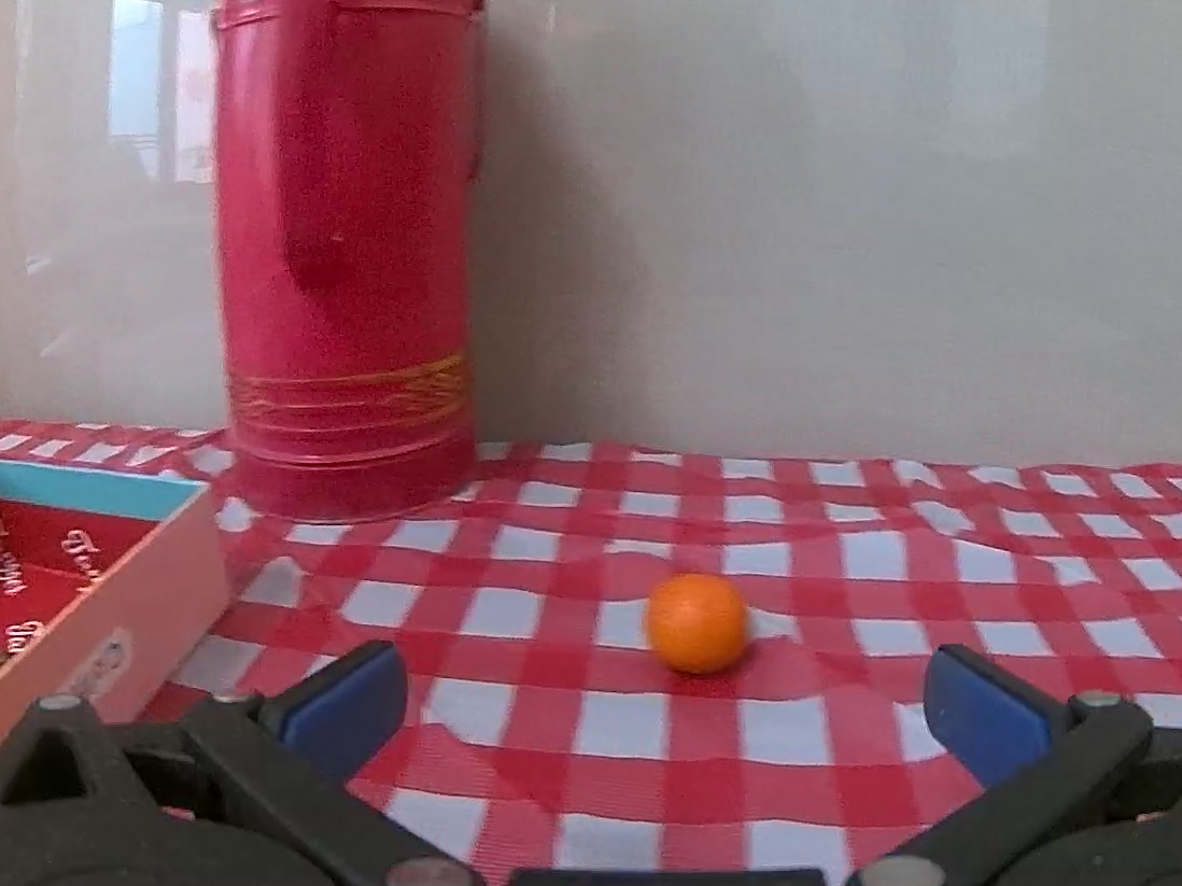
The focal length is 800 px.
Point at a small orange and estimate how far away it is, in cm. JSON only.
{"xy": [697, 621], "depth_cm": 28.2}
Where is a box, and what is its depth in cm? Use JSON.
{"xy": [150, 592], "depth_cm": 24.8}
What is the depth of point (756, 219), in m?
0.485
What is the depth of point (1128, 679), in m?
0.287
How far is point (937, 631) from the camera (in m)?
0.328
